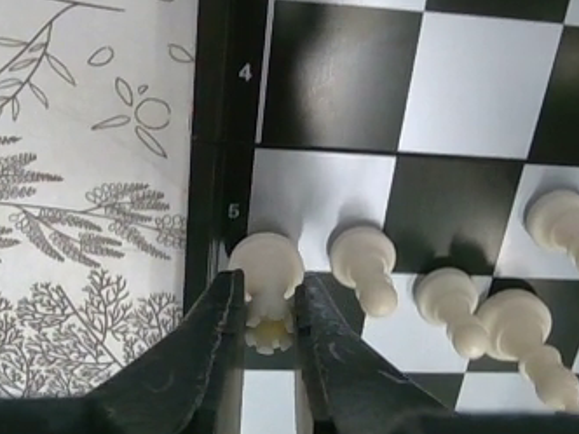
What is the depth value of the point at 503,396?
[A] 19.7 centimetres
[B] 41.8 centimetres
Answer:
A
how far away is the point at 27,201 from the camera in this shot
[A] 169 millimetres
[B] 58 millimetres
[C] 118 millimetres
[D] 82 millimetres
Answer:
A
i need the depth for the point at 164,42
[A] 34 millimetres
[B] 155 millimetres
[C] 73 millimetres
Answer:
B
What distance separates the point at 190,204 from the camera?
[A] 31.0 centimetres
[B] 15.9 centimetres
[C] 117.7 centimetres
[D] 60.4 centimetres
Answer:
B
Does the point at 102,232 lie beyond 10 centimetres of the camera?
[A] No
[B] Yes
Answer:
B
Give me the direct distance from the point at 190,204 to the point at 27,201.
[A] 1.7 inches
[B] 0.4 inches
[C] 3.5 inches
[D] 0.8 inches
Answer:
A
